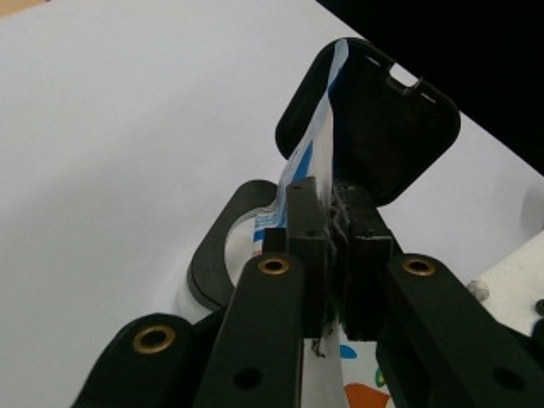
<question>Range to the spot at pixel column 102, row 228?</question>
<answer>24.5 centimetres.</answer>
<question>Range to the spot at pixel column 249, row 73?</question>
<answer>35.8 centimetres.</answer>
<question>Range to the spot at pixel column 252, row 211?</question>
<answer>19.1 centimetres.</answer>
<question>Range to the spot at pixel column 209, row 84?</question>
<answer>33.6 centimetres.</answer>
<question>Range to the spot at pixel column 94, row 322?</question>
<answer>21.7 centimetres.</answer>
<question>Range to the spot at pixel column 449, row 181?</question>
<answer>38.1 centimetres.</answer>
